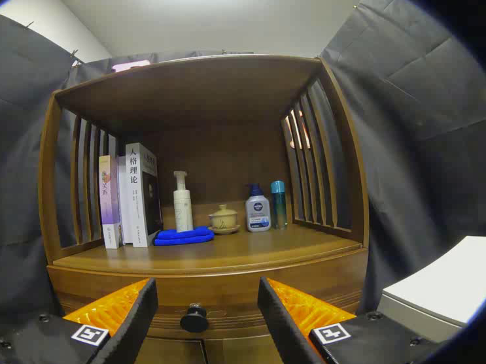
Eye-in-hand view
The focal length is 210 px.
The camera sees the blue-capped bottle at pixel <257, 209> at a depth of 55.5 centimeters.
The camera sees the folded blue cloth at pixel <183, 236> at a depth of 44.2 centimeters.
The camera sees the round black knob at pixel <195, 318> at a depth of 20.4 centimeters.
